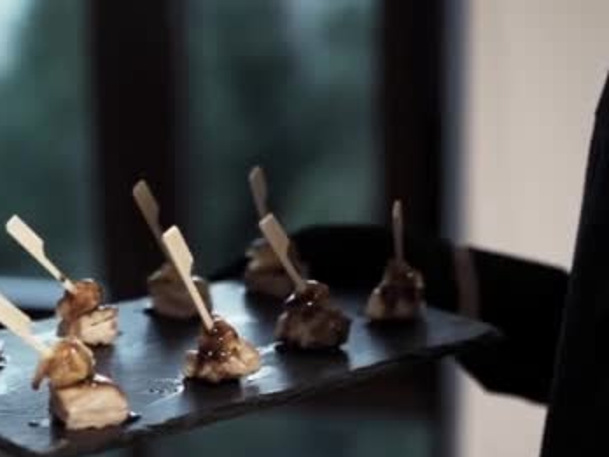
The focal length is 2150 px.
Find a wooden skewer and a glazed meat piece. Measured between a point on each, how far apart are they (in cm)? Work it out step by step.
Wooden skewer: at (184, 272), depth ≈ 105.6 cm
Glazed meat piece: at (79, 387), depth ≈ 100.2 cm
Offset across the image ≈ 7.5 cm
Depth offset = 105.6 − 100.2 = 5.4 cm
Total distance = √(offset across the image² + depth offset²) = √(7.5² + 5.4²) = 9.2 cm
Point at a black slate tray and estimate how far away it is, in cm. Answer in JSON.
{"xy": [154, 372], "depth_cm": 109.2}
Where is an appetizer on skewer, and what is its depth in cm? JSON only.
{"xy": [214, 331], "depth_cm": 106.5}
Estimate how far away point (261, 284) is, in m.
1.218
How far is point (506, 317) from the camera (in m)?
1.176
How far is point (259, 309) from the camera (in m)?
1.199
